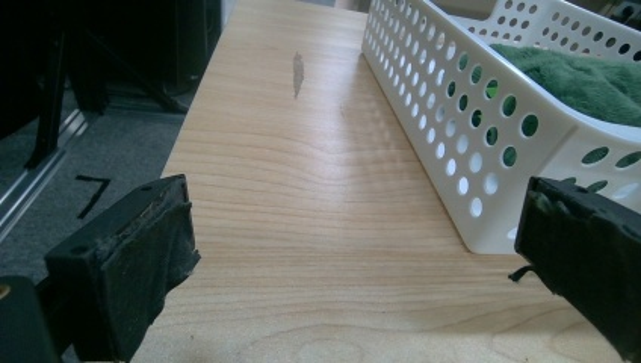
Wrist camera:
Straight-line distance, the surface at (108, 86) to the cloth located at (582, 77): 57.6 in.
The estimated distance from the surface at (238, 18) to the surface at (83, 35) is 39.9 in.
Between the surface at (543, 103) and the cloth located at (582, 77), the one more in the foreground is the surface at (543, 103).
The distance between the lens and the surface at (333, 108) is 9.7 in.
In the comparison between the surface at (136, 94) and the surface at (83, 35), the closer to the camera is the surface at (83, 35).
The distance from the surface at (136, 94) to the surface at (466, 339) is 57.3 in.
From the lens, the surface at (108, 86) is about 49.2 in away.
From the surface at (333, 108) to the surface at (543, 103) it is 5.9 in.
